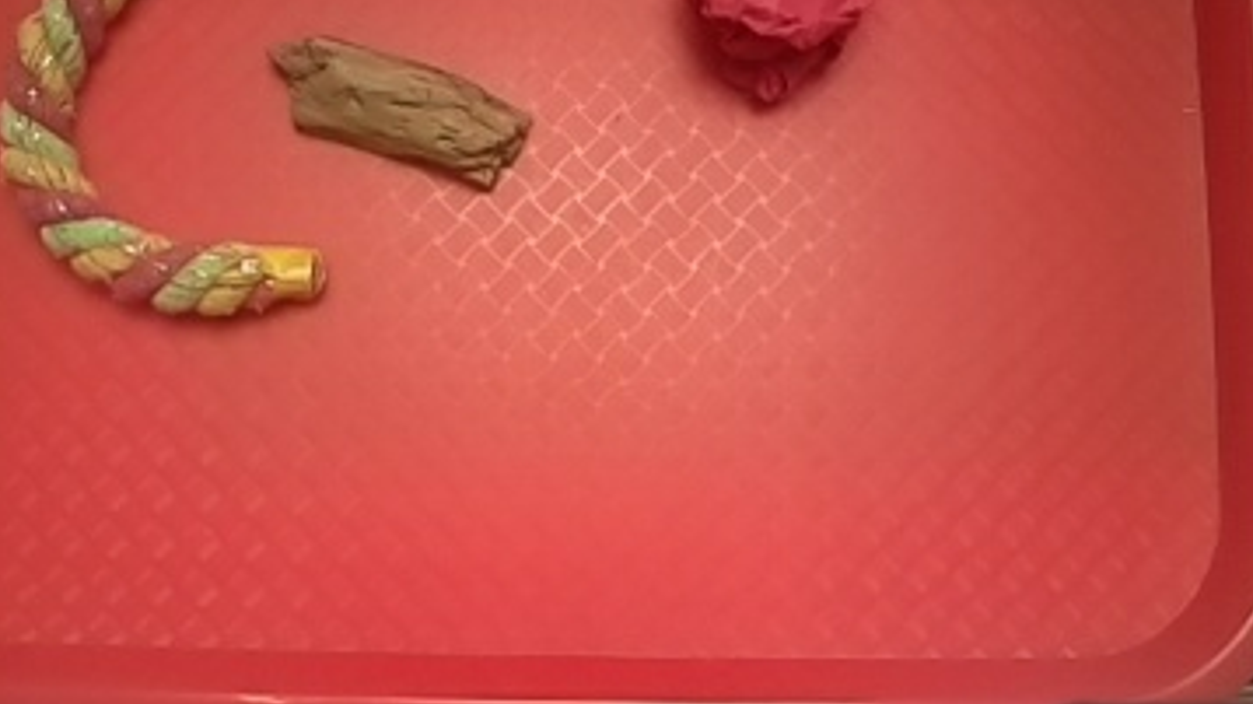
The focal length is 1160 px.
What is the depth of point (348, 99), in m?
0.279
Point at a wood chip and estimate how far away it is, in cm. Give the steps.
Position in the image: (400, 110)
Endpoints: (273, 68), (524, 148)
Span in pixels = sqrt((524 - 273)^2 + (148 - 68)^2) = 263 px
Actual span: about 6.6 cm
Distance from the camera = focal length * actual span / span in pixels = 1160 * 6.6 / 263 = 29.1 cm
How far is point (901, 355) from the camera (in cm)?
28.5
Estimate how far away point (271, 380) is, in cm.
28.6
